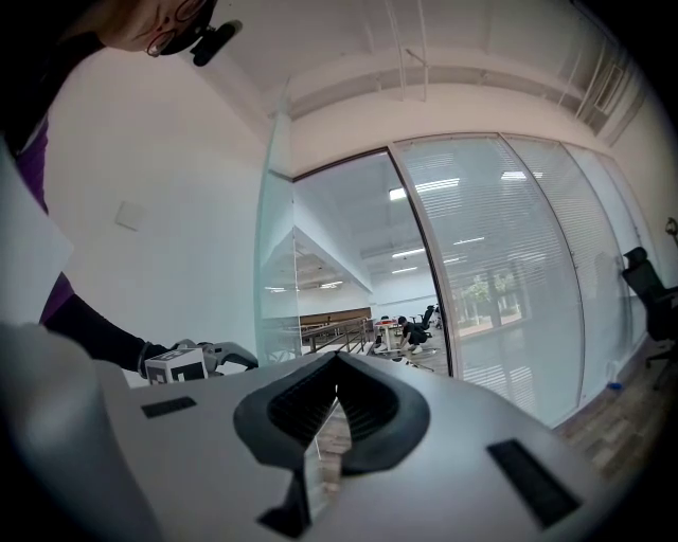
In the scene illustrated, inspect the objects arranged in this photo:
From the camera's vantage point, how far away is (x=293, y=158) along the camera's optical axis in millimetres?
1345

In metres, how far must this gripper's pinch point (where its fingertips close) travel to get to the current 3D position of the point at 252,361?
0.273

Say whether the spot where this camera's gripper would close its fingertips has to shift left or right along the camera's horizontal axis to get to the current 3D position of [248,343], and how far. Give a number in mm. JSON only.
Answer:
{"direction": "left", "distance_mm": 450}

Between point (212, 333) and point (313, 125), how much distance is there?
208.7cm

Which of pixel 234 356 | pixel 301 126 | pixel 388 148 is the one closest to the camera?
pixel 234 356

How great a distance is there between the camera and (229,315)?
0.653 m

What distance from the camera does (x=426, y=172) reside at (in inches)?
37.02

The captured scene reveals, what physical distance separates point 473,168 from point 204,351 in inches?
63.10

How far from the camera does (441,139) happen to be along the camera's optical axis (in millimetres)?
945

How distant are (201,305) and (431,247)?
116.6cm

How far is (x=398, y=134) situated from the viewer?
41.20 inches

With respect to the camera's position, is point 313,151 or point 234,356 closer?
point 234,356

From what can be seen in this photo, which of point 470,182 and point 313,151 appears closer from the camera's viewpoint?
point 470,182

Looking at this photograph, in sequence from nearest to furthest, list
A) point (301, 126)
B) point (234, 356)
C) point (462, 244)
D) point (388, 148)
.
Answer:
point (234, 356) → point (462, 244) → point (388, 148) → point (301, 126)

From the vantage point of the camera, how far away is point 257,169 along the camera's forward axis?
3.267 feet

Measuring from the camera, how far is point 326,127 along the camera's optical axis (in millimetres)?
1316

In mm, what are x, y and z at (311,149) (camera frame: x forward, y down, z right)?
(1296, -1165, -248)

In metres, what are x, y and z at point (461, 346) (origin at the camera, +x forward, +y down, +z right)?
(0.695, 0.403, 0.665)

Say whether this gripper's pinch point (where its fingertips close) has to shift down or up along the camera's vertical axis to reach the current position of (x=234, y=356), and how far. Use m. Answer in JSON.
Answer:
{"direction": "down", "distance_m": 0.109}

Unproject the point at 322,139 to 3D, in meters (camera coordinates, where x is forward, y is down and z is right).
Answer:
(1.288, -1.291, -0.151)

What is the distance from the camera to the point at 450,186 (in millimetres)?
868

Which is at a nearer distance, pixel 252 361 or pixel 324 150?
pixel 252 361

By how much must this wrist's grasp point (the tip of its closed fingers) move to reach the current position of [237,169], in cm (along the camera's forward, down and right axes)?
(69.9, -69.3, -61.9)

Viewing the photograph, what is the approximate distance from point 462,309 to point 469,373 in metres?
0.365

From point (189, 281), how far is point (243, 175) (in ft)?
2.453

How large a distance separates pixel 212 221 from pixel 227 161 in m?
0.427

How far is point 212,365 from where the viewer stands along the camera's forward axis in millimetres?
188
